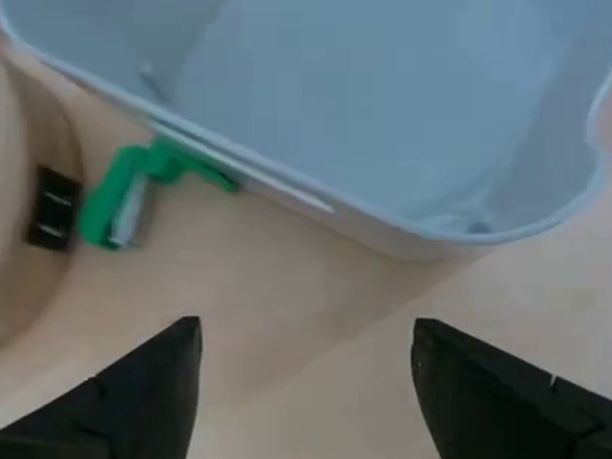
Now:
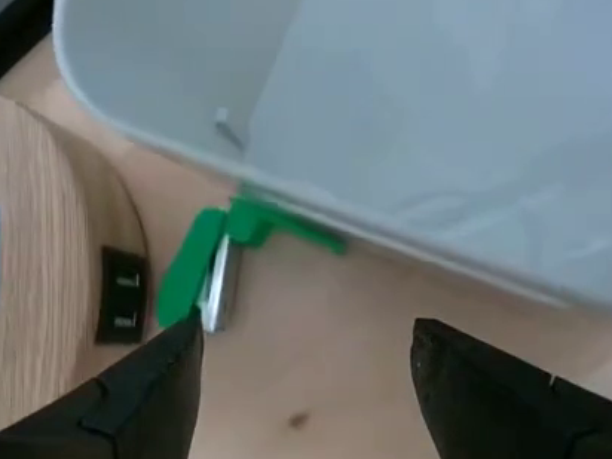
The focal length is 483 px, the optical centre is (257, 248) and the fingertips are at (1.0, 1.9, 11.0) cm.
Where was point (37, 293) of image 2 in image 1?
out of view
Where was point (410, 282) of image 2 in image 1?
[290, 222]
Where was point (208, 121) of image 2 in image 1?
[134, 70]
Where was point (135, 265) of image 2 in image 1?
[69, 187]
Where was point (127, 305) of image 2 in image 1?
[56, 218]
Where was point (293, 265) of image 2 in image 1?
[197, 199]
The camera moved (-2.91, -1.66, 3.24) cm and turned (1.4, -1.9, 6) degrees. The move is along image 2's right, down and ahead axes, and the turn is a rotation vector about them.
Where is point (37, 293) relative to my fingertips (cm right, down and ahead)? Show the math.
Match in image 1: out of view, so can't triangulate
Depth by eye ≈ 13.7 cm
Right of the camera = (x − centre x) × depth ÷ focal length = (37 − 257) × 13.7 ÷ 483 = -6.2 cm
Down from the camera = (y − centre y) × depth ÷ focal length = (293 − 248) × 13.7 ÷ 483 = 1.3 cm
From the fingertips = (right, down, depth) − fingertips = (-6.2, 1.3, 13.7) − (1.0, 1.9, 11.0) = (-7.2, -0.6, 2.7) cm
Is that point where the fingertips would close? no
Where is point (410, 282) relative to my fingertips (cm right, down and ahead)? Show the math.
Match in image 1: (290, 222)
Lens distortion: small
Corrected for the turn = (290, 222) rotated by (-1.4, 1.9, -6) degrees = (304, 230)
Disparity in x = 304 − 410 = -106 px
Pixels from centre = 304 − 257 = 47 px
Depth = (focal length × move right − pixels from centre × move ahead) ÷ disparity = (483 × (-2.91) − 47 × 3.24) ÷ (-106) = (-1405.53 − 152.28) ÷ (-106) = -1557.81 ÷ (-106) = 14.7 cm
Right of the camera = (x − centre x) × depth ÷ focal length = (410 − 257) × 14.7 ÷ 483 = 4.7 cm
Down from the camera = (y − centre y) × depth ÷ focal length = (282 − 248) × 14.7 ÷ 483 = 1.0 cm
From the fingertips = (right, down, depth) − fingertips = (4.7, 1.0, 14.7) − (1.0, 1.9, 11.0) = (3.7, -0.9, 3.7) cm
Is that point where the fingertips would close? no
